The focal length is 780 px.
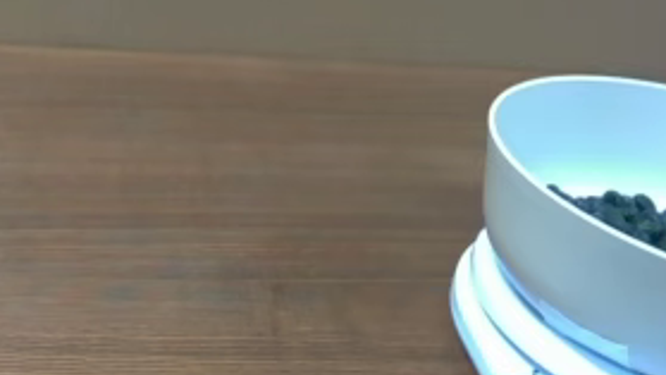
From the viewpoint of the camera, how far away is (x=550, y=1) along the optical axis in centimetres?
66.0

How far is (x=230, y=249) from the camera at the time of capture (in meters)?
0.402

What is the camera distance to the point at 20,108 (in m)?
0.486

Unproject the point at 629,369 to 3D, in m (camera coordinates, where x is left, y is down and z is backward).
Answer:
(-0.104, 0.065, -0.313)

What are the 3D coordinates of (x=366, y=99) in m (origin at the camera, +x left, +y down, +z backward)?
(-0.022, -0.065, -0.585)

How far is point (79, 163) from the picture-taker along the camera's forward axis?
0.443 metres

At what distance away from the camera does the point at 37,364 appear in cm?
30.8

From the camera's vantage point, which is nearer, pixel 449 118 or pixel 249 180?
pixel 249 180

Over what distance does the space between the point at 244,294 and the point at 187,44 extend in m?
0.294

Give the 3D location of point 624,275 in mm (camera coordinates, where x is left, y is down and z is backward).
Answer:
(-94, 29, -284)

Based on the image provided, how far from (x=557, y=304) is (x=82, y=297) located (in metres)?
0.200

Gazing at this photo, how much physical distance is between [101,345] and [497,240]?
0.171 m

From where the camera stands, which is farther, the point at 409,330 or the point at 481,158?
the point at 481,158

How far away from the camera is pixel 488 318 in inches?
13.90

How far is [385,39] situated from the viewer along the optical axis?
0.645 meters

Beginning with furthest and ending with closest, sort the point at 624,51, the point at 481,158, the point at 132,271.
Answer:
the point at 624,51
the point at 481,158
the point at 132,271

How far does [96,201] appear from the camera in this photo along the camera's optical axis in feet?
1.356

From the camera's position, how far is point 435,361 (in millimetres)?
363

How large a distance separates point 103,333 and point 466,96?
372 mm

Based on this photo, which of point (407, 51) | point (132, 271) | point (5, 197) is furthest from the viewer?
point (407, 51)

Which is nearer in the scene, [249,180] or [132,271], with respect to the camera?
[132,271]

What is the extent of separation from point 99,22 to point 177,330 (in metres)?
0.324

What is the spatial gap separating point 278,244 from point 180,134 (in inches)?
4.81
